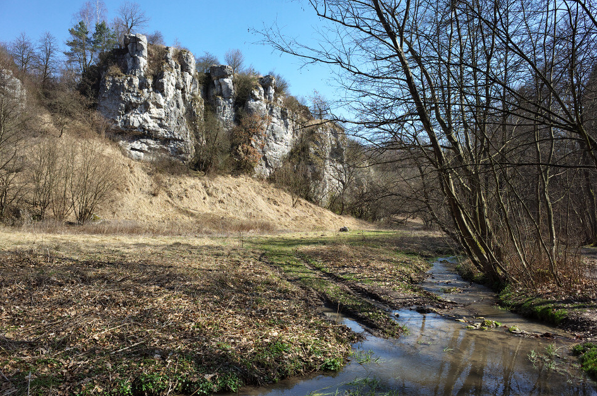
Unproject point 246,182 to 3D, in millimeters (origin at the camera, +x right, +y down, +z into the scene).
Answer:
(-5718, -1656, 38205)

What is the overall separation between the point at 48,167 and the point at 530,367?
2338cm

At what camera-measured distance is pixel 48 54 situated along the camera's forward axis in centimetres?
3778

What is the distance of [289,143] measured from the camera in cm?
4583

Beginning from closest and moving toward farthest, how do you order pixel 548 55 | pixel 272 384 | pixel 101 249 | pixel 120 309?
pixel 272 384, pixel 120 309, pixel 548 55, pixel 101 249

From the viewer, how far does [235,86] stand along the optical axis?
42532mm

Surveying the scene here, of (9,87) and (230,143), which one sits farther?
(230,143)

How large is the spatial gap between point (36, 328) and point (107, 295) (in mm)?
1550

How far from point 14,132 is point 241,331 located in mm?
20761

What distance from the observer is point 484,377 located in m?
4.91

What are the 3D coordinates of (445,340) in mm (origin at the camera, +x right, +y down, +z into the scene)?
(2675, 2584, 6367)

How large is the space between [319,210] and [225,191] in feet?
39.3

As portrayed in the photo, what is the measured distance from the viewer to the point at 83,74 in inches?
1398

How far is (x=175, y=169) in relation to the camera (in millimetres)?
33005

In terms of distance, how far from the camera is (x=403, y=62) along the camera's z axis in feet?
23.0

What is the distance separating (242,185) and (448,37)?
30065 mm

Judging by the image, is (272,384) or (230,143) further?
(230,143)

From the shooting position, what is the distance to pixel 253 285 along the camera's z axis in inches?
343

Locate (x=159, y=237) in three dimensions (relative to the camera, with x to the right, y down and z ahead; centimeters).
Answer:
(-712, 200, 1798)

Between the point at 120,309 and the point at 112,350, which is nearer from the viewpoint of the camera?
the point at 112,350

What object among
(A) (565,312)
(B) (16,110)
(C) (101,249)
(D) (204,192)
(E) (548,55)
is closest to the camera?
(A) (565,312)

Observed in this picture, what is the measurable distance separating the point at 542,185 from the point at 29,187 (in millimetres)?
24230

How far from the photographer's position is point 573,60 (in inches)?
179
